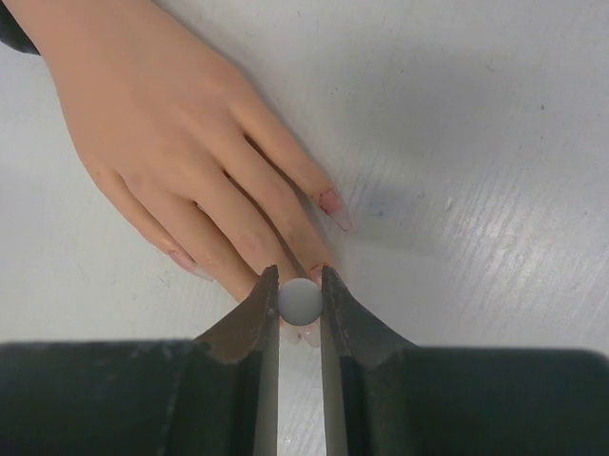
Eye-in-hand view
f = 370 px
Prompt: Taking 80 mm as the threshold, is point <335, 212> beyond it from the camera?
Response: Yep.

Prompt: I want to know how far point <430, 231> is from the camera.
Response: 156 mm.

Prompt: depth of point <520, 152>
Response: 143 mm.

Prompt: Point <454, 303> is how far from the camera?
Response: 157 mm.

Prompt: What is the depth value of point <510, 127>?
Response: 143 mm.

